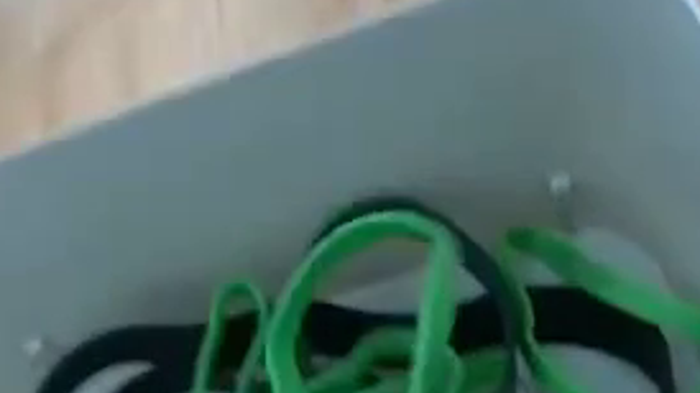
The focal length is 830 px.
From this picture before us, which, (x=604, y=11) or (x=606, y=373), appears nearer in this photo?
(x=604, y=11)

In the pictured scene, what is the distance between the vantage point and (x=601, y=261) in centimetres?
18.4

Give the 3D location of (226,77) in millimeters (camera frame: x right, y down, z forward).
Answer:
(-24, -22, 162)

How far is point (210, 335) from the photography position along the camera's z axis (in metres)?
0.189

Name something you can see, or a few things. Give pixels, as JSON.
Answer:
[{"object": "green rubber band", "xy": [427, 389]}]

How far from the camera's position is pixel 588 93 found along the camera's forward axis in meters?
0.166

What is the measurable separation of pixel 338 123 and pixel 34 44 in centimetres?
21.9

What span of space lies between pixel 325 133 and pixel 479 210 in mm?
44

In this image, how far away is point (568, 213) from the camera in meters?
0.195

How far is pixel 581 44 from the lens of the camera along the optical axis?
0.517 ft

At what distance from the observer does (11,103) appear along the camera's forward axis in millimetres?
328

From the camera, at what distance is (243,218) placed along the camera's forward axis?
7.37 inches

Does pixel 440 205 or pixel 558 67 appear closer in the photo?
pixel 558 67

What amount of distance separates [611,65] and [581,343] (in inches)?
2.42

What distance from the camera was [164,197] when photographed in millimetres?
180

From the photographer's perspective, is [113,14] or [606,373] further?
[113,14]

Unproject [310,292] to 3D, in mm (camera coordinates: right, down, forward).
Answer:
(-9, 21, 179)

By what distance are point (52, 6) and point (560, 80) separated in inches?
10.16
